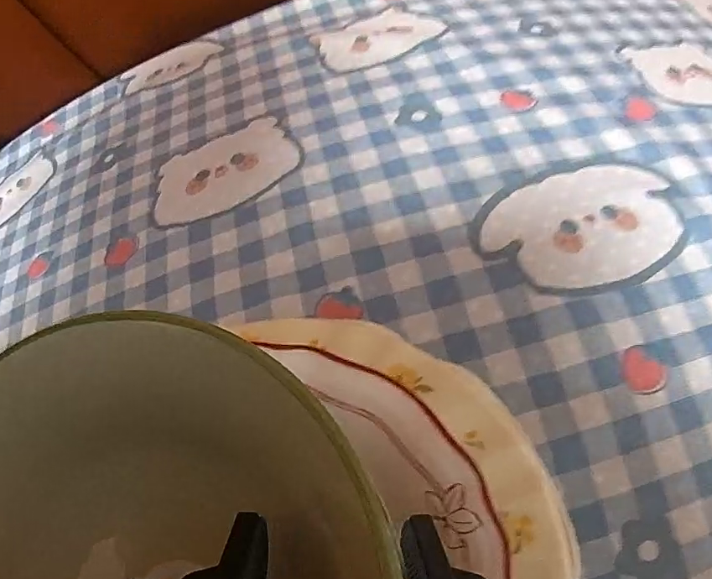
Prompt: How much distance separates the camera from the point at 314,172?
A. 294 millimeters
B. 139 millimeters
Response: A

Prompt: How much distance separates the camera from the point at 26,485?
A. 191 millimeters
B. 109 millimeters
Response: B

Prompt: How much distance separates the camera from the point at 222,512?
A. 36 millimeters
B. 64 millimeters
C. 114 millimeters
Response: C

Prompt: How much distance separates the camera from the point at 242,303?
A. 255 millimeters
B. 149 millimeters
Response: A

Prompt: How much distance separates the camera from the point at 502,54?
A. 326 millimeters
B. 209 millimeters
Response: A

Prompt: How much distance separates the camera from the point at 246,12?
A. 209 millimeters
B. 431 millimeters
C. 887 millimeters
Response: B

